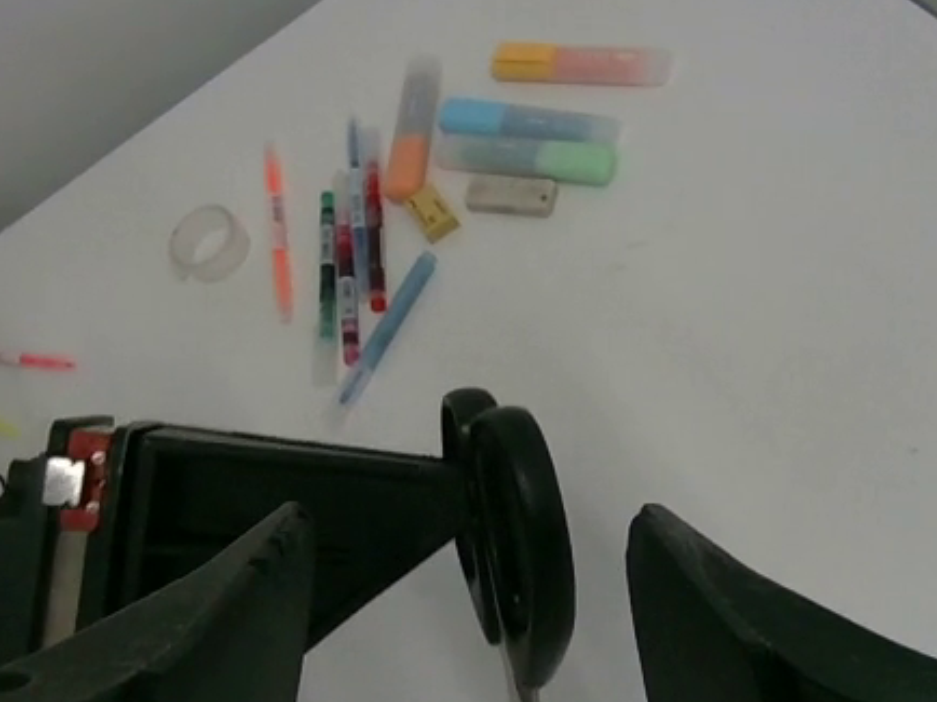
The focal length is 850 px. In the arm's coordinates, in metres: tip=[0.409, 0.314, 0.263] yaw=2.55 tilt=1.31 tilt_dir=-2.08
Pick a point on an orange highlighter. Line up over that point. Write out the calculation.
Orange highlighter: pixel (406, 173)
Going straight down, the gripper lands at: (504, 561)
Error right in the picture: about -0.121 m
Error up in the picture: about 0.318 m
Picture right, in the arm's axes = (cos(yaw), sin(yaw)) = (cos(2.55), sin(2.55)) = (-0.830, 0.558)
Picture up, in the arm's axes = (-sin(yaw), cos(yaw)) = (-0.558, -0.830)
Move = error right * picture right + error up * picture up = -0.121 * (-0.830, 0.558) + 0.318 * (-0.558, -0.830) = (-0.077, -0.331) m
Goal = tip + move = (0.409, 0.314) + (-0.077, -0.331) = (0.332, -0.017) m
Length of the move = sqrt((-0.077)^2 + (-0.331)^2) = 0.340 m
Lined up to begin with (within 0.02 m)? 0.340 >= 0.02, so no
